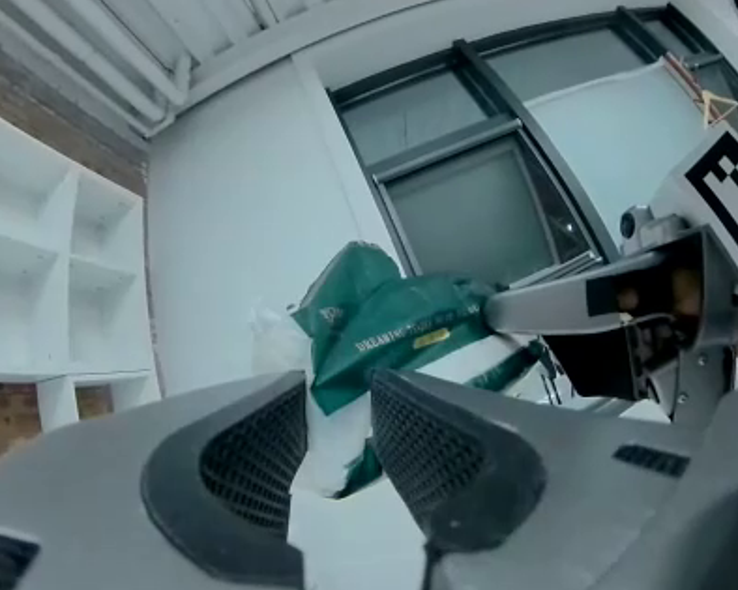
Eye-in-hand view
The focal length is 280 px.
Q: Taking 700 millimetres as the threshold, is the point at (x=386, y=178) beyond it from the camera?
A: yes
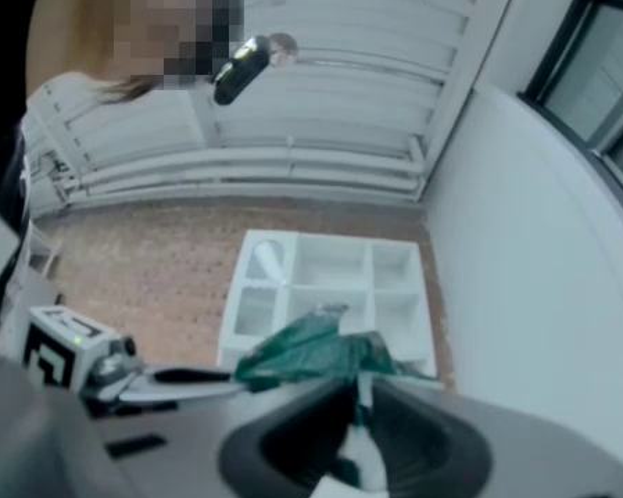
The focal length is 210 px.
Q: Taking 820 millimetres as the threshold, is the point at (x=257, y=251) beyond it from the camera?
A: yes
